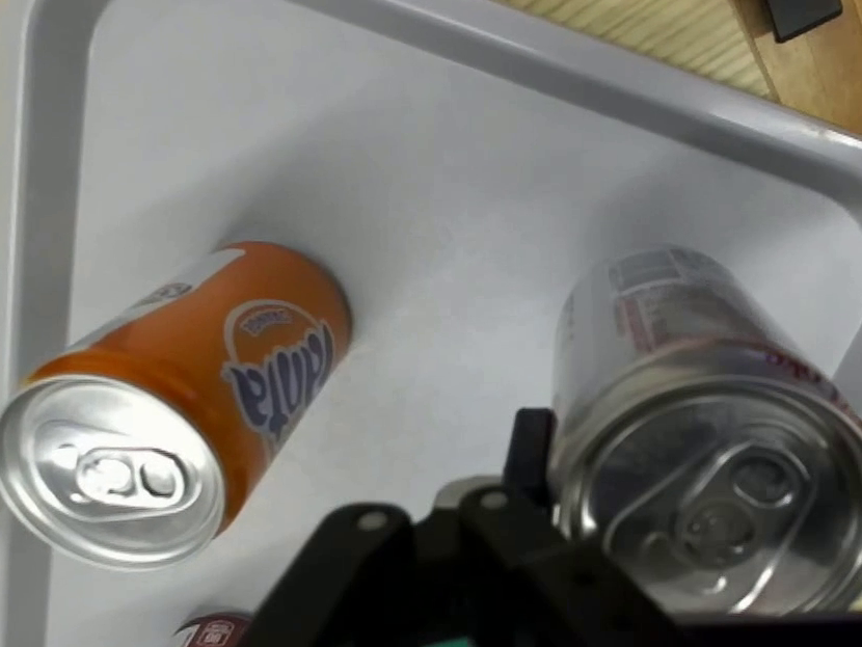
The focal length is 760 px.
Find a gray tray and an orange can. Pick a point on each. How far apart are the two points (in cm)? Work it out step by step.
Gray tray: at (425, 138), depth ≈ 24.3 cm
Orange can: at (147, 422), depth ≈ 17.1 cm
Difference across the image ≈ 10.0 cm
Depth difference = 24.3 − 17.1 = 7.2 cm
Straight-line distance = √(difference across the image² + depth difference²) = √(10.0² + 7.2²) = 12.3 cm
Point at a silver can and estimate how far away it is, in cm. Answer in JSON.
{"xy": [716, 470], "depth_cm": 13.4}
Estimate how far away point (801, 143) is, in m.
0.22
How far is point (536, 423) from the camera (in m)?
0.16
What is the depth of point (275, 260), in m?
0.24
